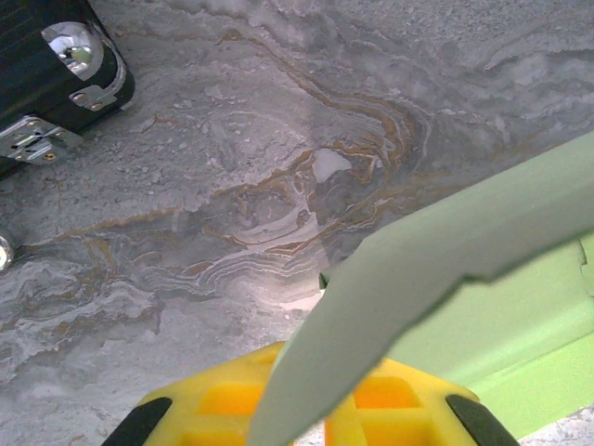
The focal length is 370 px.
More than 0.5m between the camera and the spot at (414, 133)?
nope
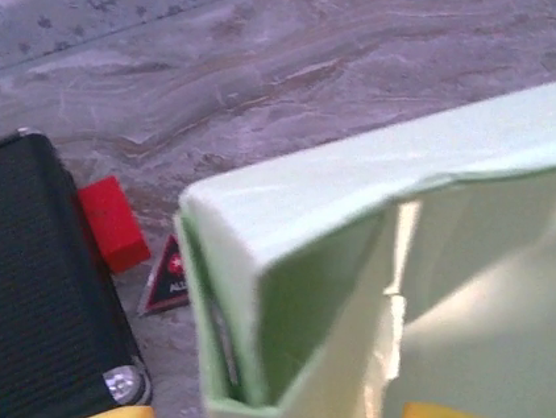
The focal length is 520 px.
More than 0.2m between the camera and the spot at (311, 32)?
yep
